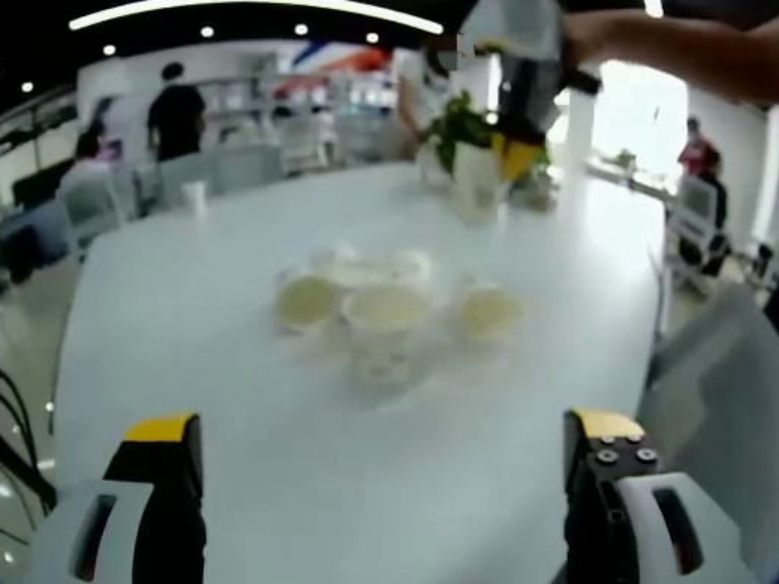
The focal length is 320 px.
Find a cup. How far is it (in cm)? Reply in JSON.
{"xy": [387, 316], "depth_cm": 28.8}
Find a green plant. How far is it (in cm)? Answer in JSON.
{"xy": [459, 123], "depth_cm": 77.1}
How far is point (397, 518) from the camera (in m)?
0.19
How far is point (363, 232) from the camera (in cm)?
66.4
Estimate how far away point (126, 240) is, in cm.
69.0
